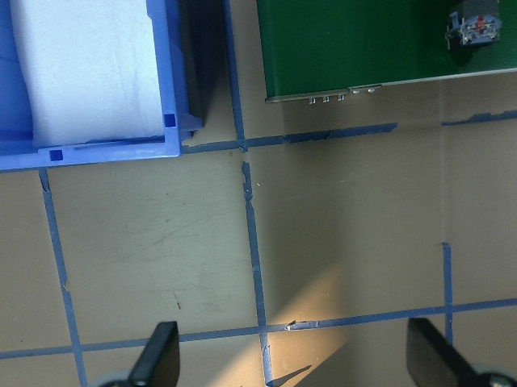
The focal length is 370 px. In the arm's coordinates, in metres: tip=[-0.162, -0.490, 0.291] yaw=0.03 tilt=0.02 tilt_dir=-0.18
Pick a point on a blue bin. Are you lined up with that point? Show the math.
Blue bin: pixel (18, 155)
Where the gripper would land: (266, 212)
Offset right in the picture ≈ -0.205 m
Offset up in the picture ≈ 0.077 m
Picture right, in the arm's axes = (cos(yaw), sin(yaw)) = (cos(0.03), sin(0.03)) = (1.000, 0.030)
Picture up, in the arm's axes = (-sin(yaw), cos(yaw)) = (-0.030, 1.000)
Move = offset right · picture right + offset up · picture up = -0.205 · (1.000, 0.030) + 0.077 · (-0.030, 1.000) = (-0.207, 0.071) m
Goal = tip + move = (-0.162, -0.490) + (-0.207, 0.071) = (-0.369, -0.419) m
Length of the move = √((-0.207)² + 0.071²) = 0.219 m
Lined up (within 0.02 m)? 0.219 ≥ 0.02, so no
